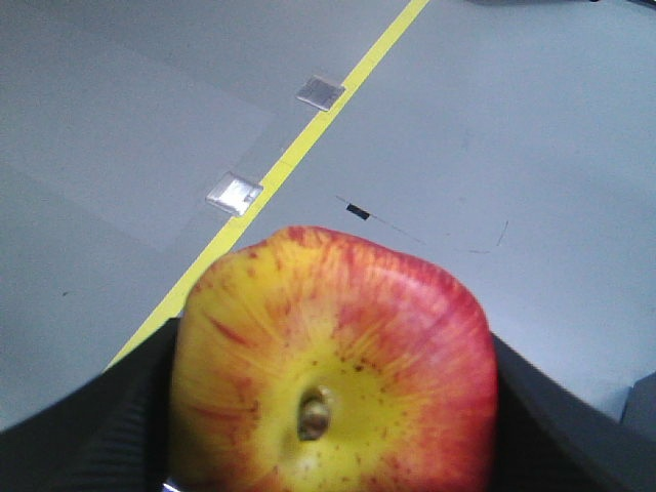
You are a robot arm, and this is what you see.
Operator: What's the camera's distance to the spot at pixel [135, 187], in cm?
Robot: 138 centimeters
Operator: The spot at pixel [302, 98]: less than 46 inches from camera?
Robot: no
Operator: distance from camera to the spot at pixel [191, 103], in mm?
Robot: 1551 millimeters
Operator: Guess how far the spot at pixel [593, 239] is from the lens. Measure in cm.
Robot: 129 centimeters
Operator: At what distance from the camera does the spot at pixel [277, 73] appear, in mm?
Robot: 1616 millimeters
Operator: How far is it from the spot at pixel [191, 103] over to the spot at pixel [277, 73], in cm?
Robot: 29 centimeters
